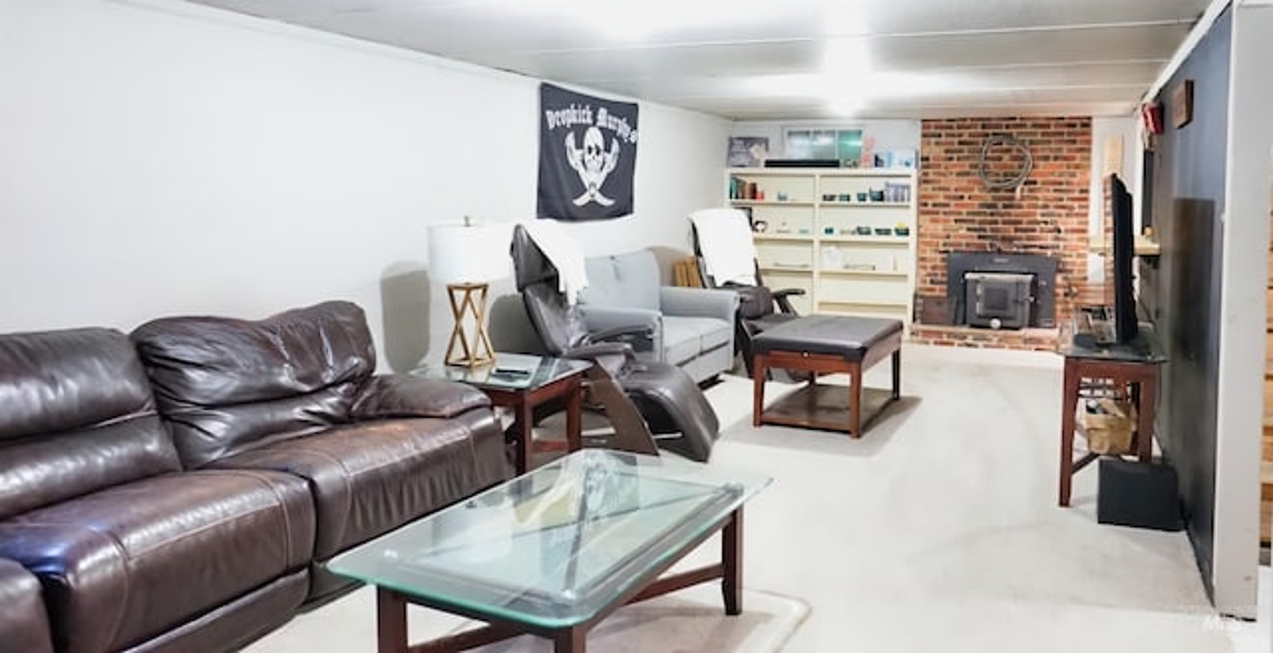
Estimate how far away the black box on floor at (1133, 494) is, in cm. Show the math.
Opposite edges: (1096, 497), (1179, 497)
Physical span ≈ 31.6 cm
Span in pixels = 1179 - 1096 = 83 px
Focal length ≈ 1010 px
Depth = focal length * physical span / span in pixels = 1010 * 31.6 / 83 = 384.5 cm
